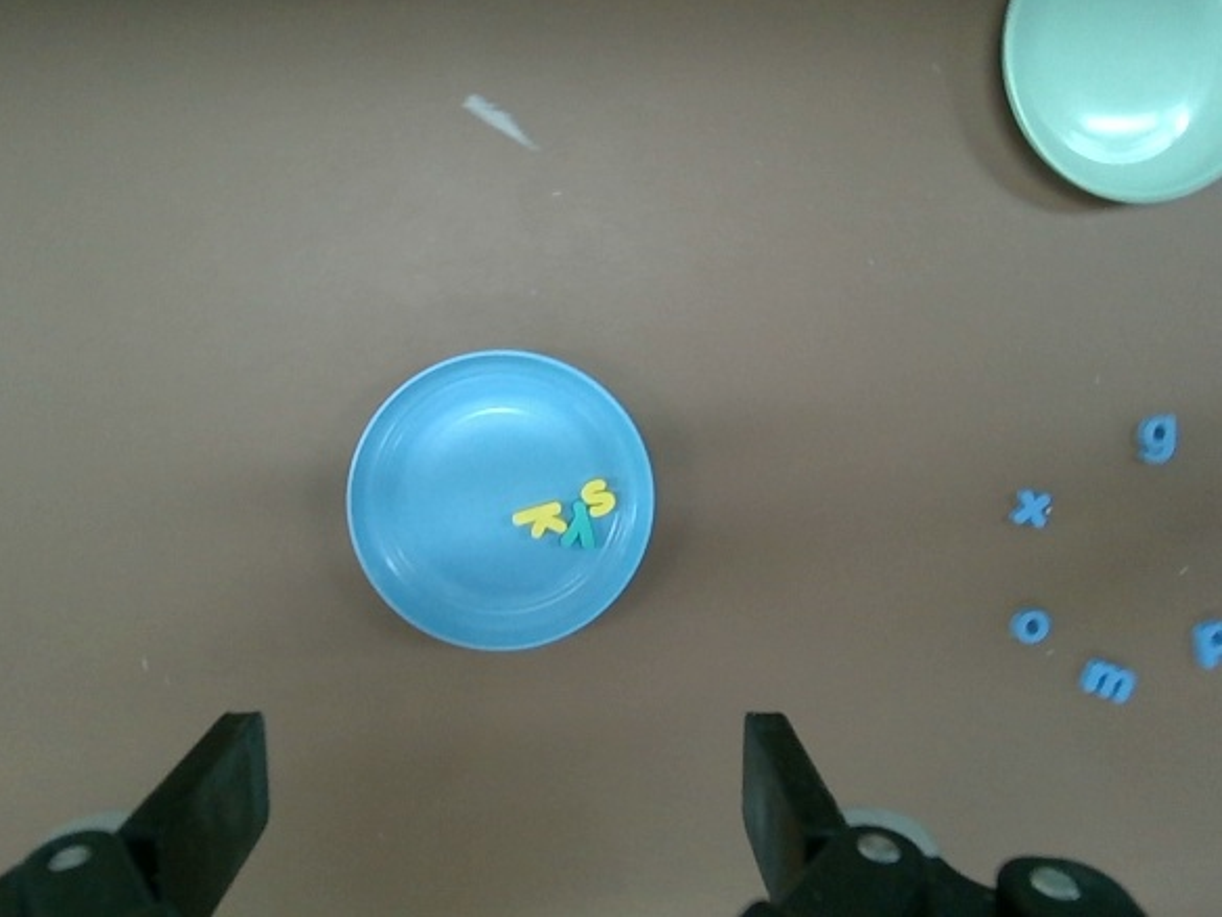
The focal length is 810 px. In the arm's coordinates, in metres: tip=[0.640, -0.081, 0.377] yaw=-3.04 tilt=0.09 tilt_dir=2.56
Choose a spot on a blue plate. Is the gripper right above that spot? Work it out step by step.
Blue plate: pixel (499, 478)
Spot straight below the gripper: (503, 436)
Gap right in the image ≈ -0.005 m
Gap up in the image ≈ -0.028 m
Image right, in the arm's axes = (cos(yaw), sin(yaw)) = (cos(-3.04), sin(-3.04)) = (-0.995, -0.101)
Image up, in the arm's axes = (-sin(yaw), cos(yaw)) = (0.101, -0.995)
Move = gap right × image right + gap up × image up = -0.005 × (-0.995, -0.101) + (-0.028) × (0.101, -0.995) = (0.002, 0.028) m
New position = tip + move = (0.640, -0.081) + (0.002, 0.028) = (0.642, -0.053) m
Distance to move = √(0.002² + 0.028²) = 0.028 m
Lined up (within 0.02 m)? 0.028 ≥ 0.02, so no
